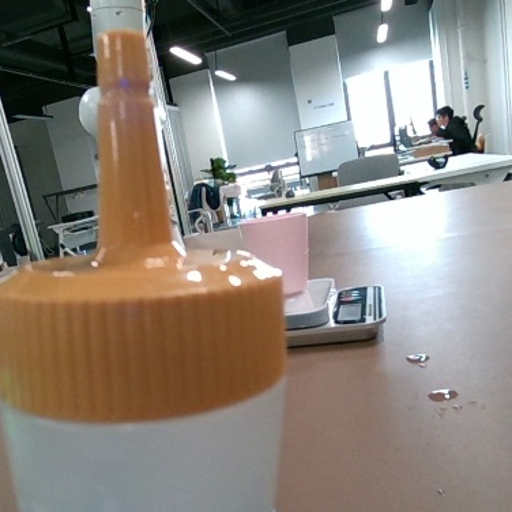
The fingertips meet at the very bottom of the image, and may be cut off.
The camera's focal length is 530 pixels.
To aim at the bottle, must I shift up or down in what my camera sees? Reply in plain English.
Go up to aim at the bottle.

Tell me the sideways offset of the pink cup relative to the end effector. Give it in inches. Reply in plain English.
Should be 3.1 in to the right.

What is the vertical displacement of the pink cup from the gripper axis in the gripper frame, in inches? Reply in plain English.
3.5 in up in the tool frame.

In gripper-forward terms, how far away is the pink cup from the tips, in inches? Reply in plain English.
Roughly 15.5 in.

